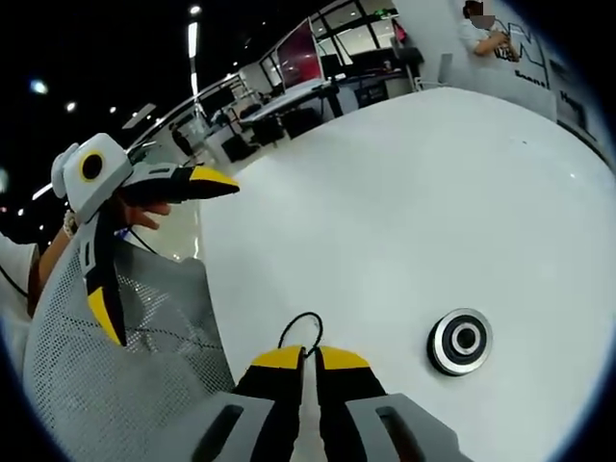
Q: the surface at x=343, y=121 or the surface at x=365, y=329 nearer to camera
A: The closer one is the surface at x=365, y=329.
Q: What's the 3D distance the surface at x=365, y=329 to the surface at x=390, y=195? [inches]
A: Looks like 5.7 inches.
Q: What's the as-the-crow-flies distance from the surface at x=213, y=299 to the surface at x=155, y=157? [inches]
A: ~189.9 inches
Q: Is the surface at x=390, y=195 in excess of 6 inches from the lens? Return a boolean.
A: true
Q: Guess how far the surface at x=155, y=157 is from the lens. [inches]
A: Roughly 125.0 inches.
